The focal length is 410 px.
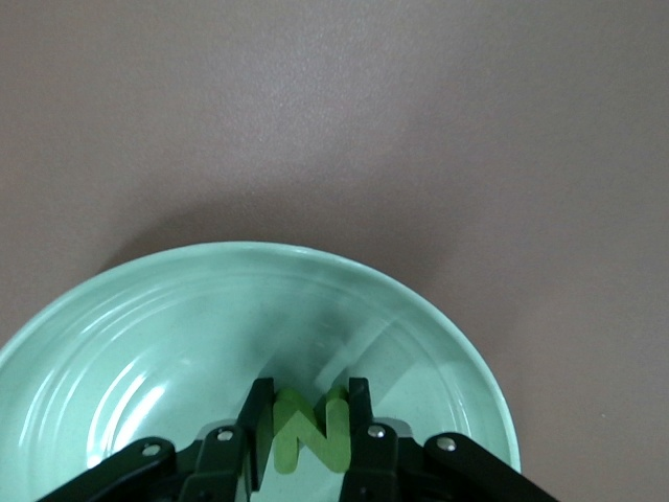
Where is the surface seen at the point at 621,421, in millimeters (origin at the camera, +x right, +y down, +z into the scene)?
(126, 75, 178)

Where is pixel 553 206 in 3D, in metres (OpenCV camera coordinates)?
(0.085, -0.018, 0.158)

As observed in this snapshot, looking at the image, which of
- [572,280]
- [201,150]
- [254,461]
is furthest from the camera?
[572,280]

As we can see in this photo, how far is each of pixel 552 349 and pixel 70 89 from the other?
8.19 inches

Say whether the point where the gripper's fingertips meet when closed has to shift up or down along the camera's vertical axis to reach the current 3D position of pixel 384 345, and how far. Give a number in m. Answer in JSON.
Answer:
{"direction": "up", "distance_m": 0.024}

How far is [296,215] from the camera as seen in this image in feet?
0.49

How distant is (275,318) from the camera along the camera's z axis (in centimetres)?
15.0

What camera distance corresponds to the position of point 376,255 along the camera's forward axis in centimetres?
15.6

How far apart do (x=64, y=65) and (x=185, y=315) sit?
94mm

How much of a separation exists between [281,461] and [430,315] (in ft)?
0.26

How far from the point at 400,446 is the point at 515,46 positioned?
143mm

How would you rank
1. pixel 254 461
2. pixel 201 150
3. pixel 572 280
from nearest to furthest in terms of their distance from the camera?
pixel 254 461 < pixel 201 150 < pixel 572 280

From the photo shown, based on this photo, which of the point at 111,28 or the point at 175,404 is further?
the point at 175,404

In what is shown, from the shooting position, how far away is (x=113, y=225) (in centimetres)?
14.5

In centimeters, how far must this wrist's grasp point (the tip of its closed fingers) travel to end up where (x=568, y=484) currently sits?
12.5

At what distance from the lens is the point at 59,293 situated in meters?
0.15

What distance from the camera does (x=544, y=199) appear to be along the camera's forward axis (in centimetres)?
15.8

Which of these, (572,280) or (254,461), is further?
(572,280)

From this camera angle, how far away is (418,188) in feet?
0.50

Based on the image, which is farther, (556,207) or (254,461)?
(556,207)

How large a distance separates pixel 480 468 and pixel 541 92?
131mm

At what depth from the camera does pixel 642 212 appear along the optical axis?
0.16 m

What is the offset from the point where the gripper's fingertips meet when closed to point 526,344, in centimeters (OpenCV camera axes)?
(9.0, -2.1, 0.4)

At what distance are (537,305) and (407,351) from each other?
59 millimetres

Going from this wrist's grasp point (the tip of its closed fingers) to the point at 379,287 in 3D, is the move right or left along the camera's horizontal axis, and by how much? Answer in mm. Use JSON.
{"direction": "right", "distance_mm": 25}

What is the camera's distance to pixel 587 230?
6.35 inches

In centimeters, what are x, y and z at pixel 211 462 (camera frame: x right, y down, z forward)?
(-3.2, 5.3, 10.2)
